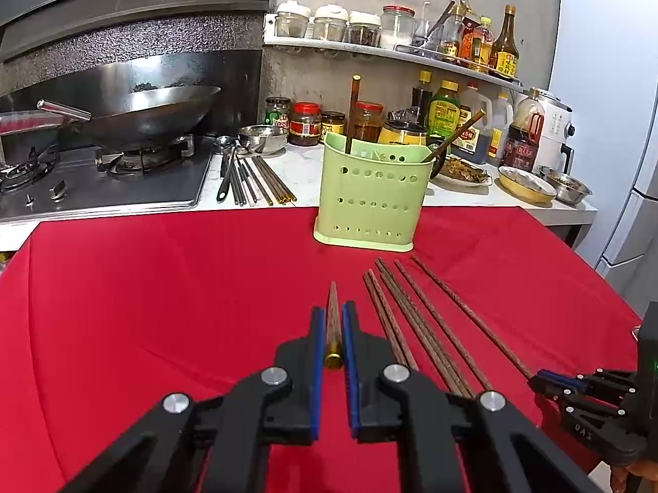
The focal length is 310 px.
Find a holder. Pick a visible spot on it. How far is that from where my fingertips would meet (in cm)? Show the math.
Where the fingertips would meet: at (329, 321), depth ≈ 13.1 cm
Holder: at (371, 199), depth ≈ 38.6 cm
Ahead = object depth - fingertip depth = 38.6 - 13.1 = 25.5 cm
Right of the fingertips ≈ 5.3 cm
Down from the fingertips ≈ -8.7 cm
Distance = sqrt(ahead^2 + right^2 + down^2) = sqrt(25.5^2 + 5.3^2 + (-8.7)^2) = 27.5 cm
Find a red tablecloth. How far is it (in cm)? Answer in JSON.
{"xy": [155, 303], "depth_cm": 29.0}
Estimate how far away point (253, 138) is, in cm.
68.6
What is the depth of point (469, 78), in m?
0.831
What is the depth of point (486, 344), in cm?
29.1
